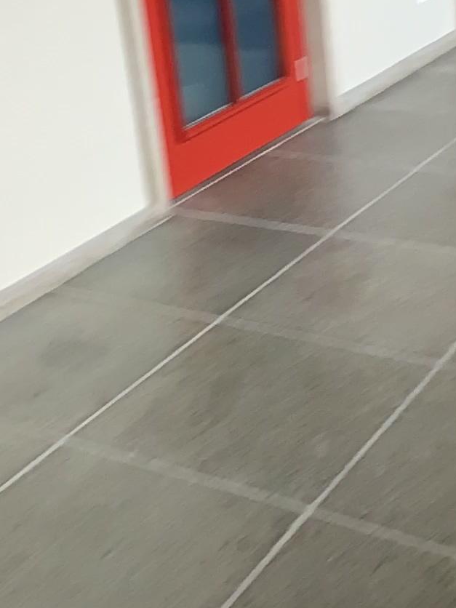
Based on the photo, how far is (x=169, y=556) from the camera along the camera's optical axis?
2.44 meters

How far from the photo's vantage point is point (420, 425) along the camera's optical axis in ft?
9.10

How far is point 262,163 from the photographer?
14.9ft

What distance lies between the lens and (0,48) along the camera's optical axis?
3445 mm

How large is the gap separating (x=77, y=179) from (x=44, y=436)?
3.86ft

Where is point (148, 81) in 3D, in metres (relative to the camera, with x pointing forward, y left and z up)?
(4.04, 0.28, 0.78)

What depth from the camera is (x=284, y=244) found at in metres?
3.85

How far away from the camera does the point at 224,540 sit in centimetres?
247

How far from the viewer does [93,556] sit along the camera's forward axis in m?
2.47

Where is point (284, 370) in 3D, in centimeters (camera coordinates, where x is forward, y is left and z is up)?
(309, -15, -17)

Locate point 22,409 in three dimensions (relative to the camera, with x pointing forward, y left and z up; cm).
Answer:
(306, 53, -27)

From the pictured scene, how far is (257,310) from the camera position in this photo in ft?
11.3

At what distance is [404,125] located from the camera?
481 centimetres
